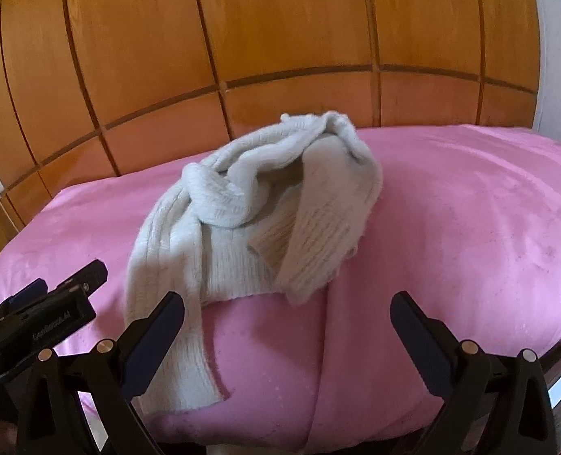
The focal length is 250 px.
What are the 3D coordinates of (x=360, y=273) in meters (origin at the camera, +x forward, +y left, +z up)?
(0.236, -0.079, -0.046)

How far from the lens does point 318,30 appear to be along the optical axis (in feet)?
1.48

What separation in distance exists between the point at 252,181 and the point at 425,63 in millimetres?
637

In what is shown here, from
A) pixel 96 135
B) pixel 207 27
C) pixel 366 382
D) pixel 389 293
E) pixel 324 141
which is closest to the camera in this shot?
pixel 366 382

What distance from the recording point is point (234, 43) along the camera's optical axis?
1.505 ft

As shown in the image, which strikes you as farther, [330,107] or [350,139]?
[330,107]

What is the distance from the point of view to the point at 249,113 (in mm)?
594

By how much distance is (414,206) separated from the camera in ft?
0.96

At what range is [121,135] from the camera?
22.42 inches

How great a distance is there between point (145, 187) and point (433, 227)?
20.65 inches

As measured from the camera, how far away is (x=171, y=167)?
0.52m

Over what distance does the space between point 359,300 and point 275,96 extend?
1.764 ft

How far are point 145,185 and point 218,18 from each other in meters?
0.42

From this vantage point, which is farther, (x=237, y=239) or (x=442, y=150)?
(x=442, y=150)

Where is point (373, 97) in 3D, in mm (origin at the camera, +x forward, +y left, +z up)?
(581, -251, 354)

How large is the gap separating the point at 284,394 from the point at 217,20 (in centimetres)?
66.4

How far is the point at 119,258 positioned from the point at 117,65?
485mm

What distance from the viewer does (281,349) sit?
0.637 feet

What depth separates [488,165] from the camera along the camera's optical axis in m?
0.35

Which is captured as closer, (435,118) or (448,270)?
(448,270)

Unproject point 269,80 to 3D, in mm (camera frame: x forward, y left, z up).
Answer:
(538, 28, 359)

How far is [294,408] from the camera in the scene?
0.522 ft

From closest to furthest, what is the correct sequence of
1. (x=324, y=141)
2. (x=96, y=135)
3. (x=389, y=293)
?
(x=389, y=293), (x=324, y=141), (x=96, y=135)
